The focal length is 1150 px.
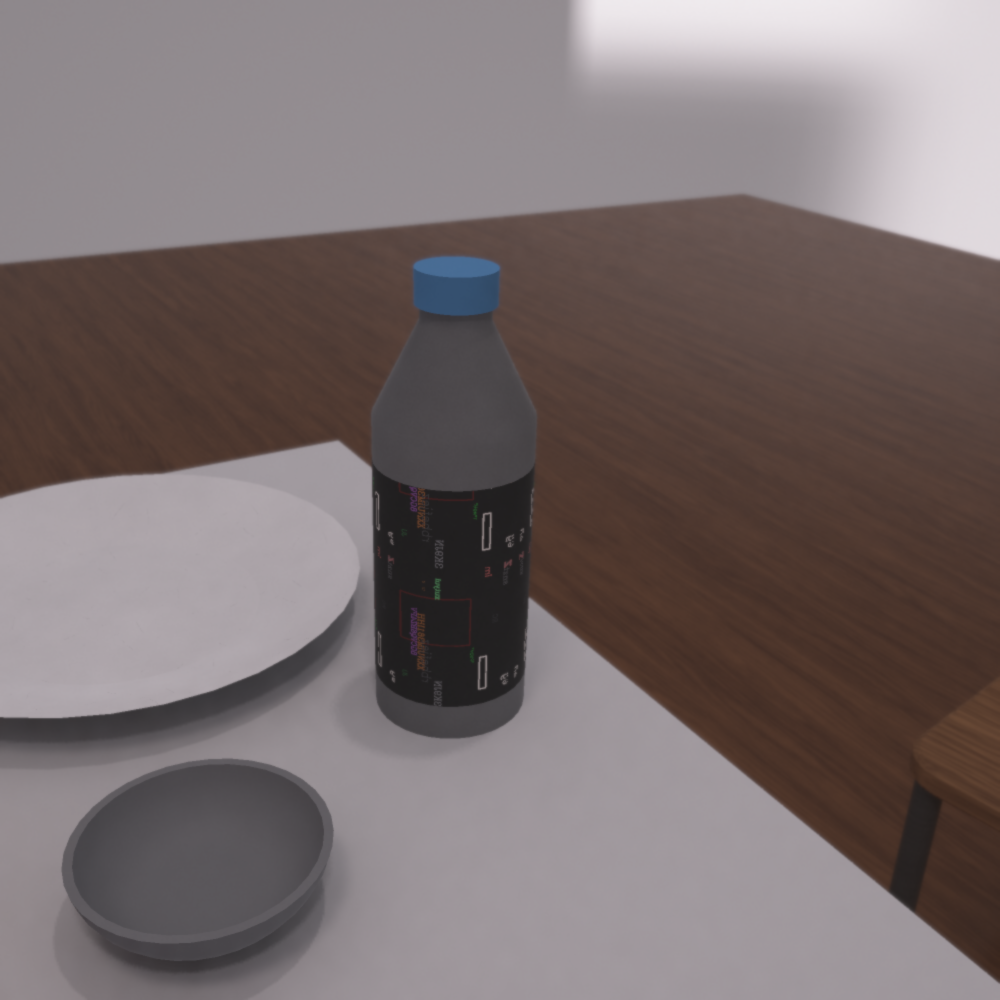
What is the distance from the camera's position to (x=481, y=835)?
0.397 metres

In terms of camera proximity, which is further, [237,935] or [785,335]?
[785,335]

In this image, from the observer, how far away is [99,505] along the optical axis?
1.928 ft

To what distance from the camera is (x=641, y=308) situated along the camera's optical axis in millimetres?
4071

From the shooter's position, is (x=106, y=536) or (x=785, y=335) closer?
(x=106, y=536)

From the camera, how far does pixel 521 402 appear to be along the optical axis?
0.408 meters

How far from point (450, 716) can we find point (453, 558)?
0.226 feet

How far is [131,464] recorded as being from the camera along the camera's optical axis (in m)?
2.715

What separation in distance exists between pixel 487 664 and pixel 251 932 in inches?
5.54

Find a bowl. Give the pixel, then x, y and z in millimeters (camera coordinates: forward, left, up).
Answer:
[198,858], at (377, 99, -118)

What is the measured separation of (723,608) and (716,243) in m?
3.197

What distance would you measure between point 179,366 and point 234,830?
312.8cm

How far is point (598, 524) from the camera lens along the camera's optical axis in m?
2.505

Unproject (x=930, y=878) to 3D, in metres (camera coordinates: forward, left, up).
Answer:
(1.560, -0.585, -0.514)

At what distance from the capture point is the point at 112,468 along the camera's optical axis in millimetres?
2691

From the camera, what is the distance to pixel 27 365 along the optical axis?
10.901 feet

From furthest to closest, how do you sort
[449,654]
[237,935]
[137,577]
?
[137,577] → [449,654] → [237,935]

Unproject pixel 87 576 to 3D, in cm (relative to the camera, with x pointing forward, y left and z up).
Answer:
(54.3, 19.5, -3.6)
